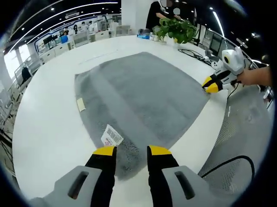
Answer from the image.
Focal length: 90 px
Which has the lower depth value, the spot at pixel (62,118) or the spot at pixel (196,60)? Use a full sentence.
Measured from the camera, the closer of the spot at pixel (62,118) and the spot at pixel (196,60) is the spot at pixel (62,118).
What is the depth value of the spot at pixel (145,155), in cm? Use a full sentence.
Measured from the camera, the spot at pixel (145,155) is 13.8 centimeters away.
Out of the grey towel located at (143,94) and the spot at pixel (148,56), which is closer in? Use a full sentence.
The grey towel located at (143,94) and the spot at pixel (148,56) differ in depth, and the closer of them is the grey towel located at (143,94).
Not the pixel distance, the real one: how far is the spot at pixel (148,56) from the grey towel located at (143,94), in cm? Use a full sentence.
The estimated distance from the grey towel located at (143,94) to the spot at pixel (148,56) is 27.8 centimeters.
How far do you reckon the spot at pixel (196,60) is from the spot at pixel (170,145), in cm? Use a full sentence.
The vector from the spot at pixel (196,60) to the spot at pixel (170,145) has a length of 65.4 centimeters.
